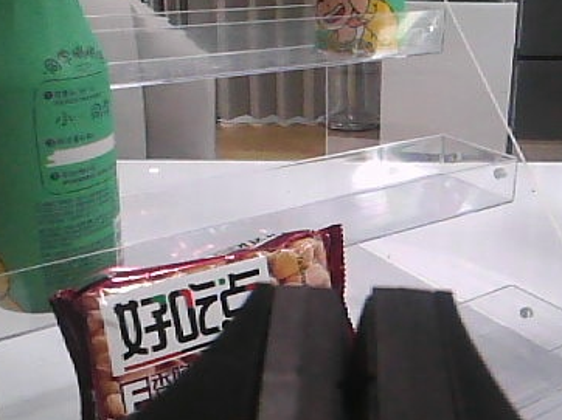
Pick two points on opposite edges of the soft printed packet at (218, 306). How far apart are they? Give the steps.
Actual span ≈ 13.7 cm
Edge pixels: (75, 366), (342, 256)
Span in the image = sqrt((342 - 75)^2 + (366 - 256)^2) = 289 px
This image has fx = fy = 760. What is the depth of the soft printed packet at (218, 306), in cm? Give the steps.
Distance from the camera = focal length * actual span / span in the image = 760 * 13.7 / 289 = 36.0 cm
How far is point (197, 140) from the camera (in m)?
1.66
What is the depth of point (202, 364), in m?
0.09
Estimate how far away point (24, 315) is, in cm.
35.1
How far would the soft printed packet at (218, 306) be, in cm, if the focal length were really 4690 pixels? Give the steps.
Distance from the camera = focal length * actual span / span in the image = 4690 * 13.7 / 289 = 222.3 cm
